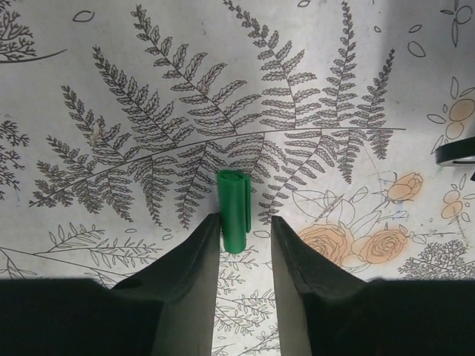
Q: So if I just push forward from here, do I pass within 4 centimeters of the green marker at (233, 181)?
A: Yes.
